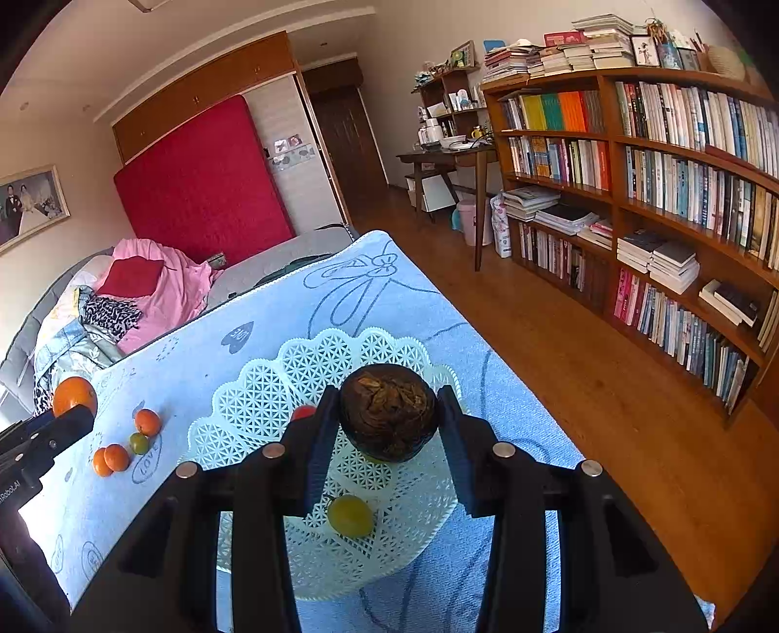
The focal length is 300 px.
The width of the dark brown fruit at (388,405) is 35 mm.
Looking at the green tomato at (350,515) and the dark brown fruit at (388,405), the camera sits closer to the dark brown fruit.
